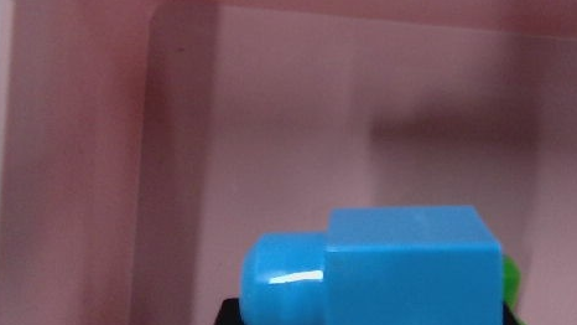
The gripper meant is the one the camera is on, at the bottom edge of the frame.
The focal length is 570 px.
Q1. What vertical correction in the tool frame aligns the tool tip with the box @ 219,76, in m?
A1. It's 0.065 metres up in the gripper's frame.

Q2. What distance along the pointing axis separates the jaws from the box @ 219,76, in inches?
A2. 3.5 inches in the pointing direction.

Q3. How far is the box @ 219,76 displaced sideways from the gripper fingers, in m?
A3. Roughly 0.058 metres left.

